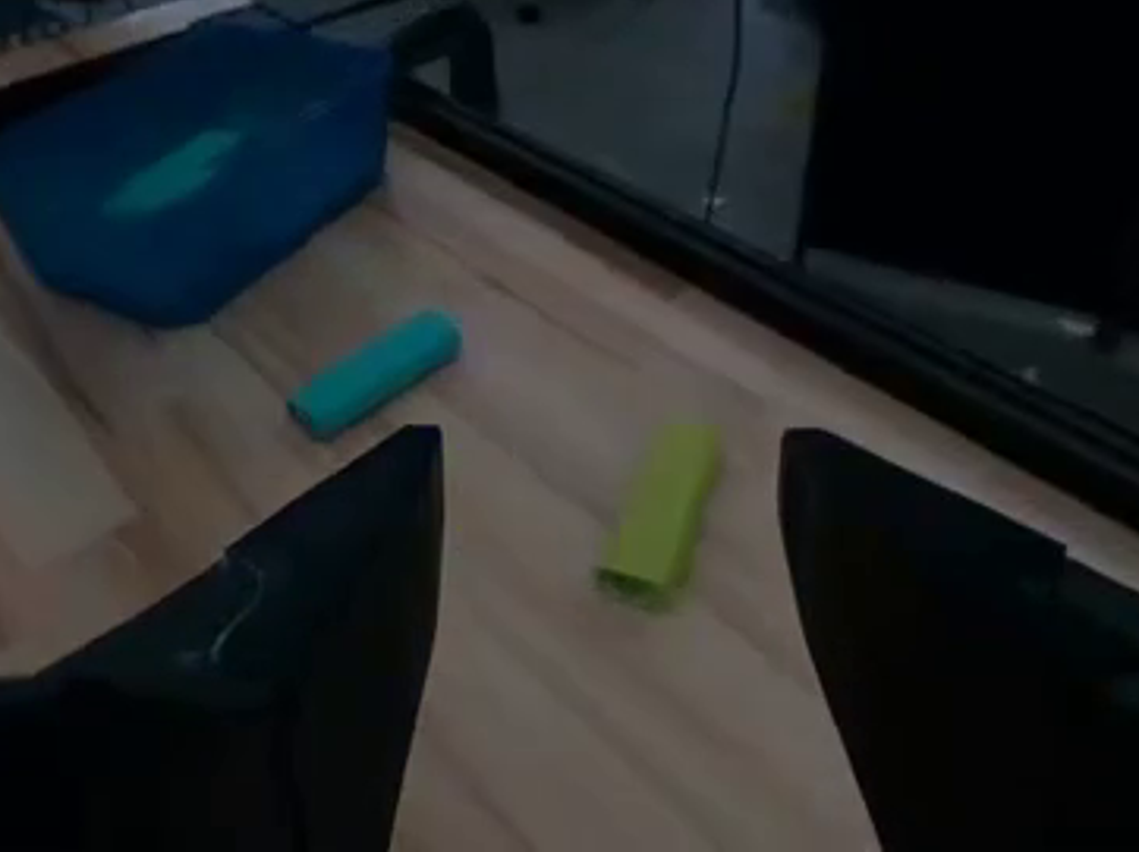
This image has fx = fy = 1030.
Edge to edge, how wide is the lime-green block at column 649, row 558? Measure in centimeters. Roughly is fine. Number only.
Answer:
3
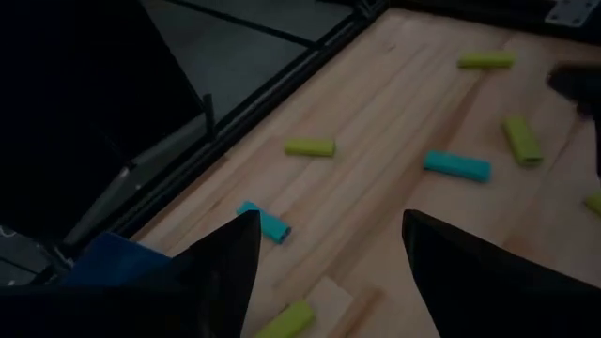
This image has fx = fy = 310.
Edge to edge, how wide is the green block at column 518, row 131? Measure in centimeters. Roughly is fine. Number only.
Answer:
3
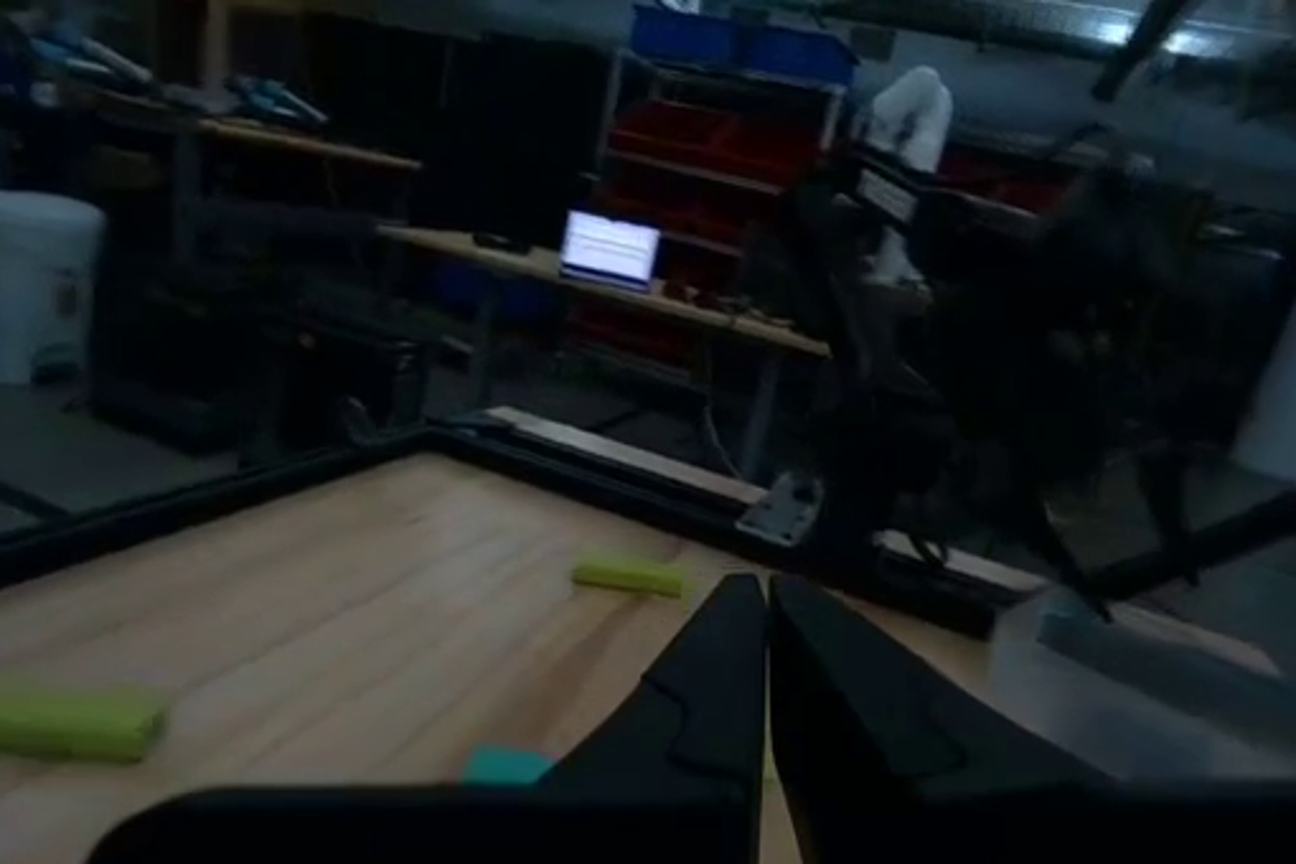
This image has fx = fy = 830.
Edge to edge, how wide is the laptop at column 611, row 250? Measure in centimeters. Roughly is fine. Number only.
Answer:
21
